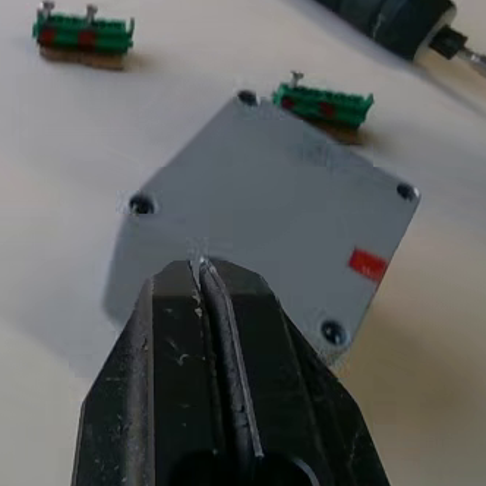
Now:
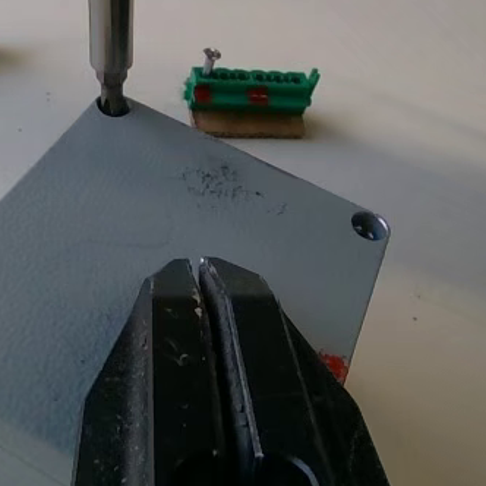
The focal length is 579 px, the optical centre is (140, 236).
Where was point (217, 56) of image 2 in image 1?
[300, 76]
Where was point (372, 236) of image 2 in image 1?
[409, 199]
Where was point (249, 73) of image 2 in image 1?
[322, 92]
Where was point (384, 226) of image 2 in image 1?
[416, 193]
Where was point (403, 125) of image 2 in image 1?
[436, 145]
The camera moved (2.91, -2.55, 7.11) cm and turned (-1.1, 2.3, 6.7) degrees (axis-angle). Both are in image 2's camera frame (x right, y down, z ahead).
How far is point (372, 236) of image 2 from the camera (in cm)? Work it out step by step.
Match in image 1: (409, 199)
Lens distortion: small
Corrected for the turn = (409, 199) rotated by (1.1, -2.3, -6.7) degrees = (375, 159)
Disparity in y = 159 - 236 = -77 px
Pixels from centre = 159 - 236 = -77 px
Depth = (focal length * move down - pixels from centre * move ahead) / disparity = (579 * (-2.55) - (-77) * 7.11) / (-77) = (-1476.45 - (-547.47)) / (-77) = -928.98 / (-77) = 12.1 cm
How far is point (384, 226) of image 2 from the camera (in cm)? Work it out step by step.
Match in image 1: (416, 193)
Lens distortion: small
Corrected for the turn = (416, 193) rotated by (1.1, -2.3, -6.7) degrees = (381, 153)
Disparity in y = 153 - 226 = -73 px
Pixels from centre = 153 - 236 = -83 px
Depth = (focal length * move down - pixels from centre * move ahead) / disparity = (579 * (-2.55) - (-83) * 7.11) / (-73) = (-1476.45 - (-590.13)) / (-73) = -886.32 / (-73) = 12.1 cm
